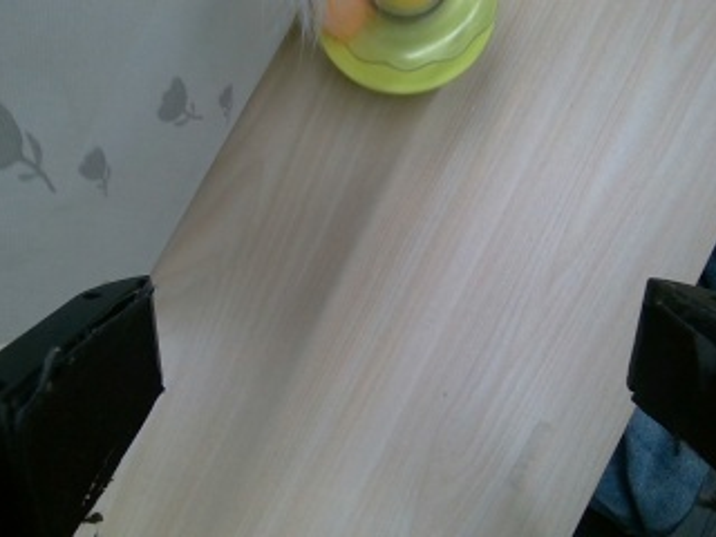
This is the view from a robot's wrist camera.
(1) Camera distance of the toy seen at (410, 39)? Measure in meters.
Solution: 0.218 m
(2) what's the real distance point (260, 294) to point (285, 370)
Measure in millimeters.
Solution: 43 mm
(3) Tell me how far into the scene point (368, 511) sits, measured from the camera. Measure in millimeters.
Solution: 255 mm
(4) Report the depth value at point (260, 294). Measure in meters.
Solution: 0.264 m
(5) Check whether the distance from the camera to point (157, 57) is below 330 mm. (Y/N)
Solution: Y
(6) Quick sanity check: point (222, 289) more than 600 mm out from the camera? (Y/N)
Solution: N
